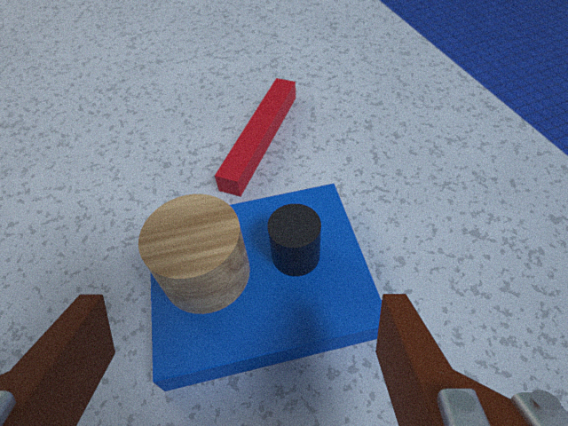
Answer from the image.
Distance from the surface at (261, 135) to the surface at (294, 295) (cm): 10
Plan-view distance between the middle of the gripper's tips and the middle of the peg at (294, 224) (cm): 5
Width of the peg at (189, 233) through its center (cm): 4
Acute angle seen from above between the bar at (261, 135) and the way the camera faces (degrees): 25
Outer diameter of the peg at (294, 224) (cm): 2
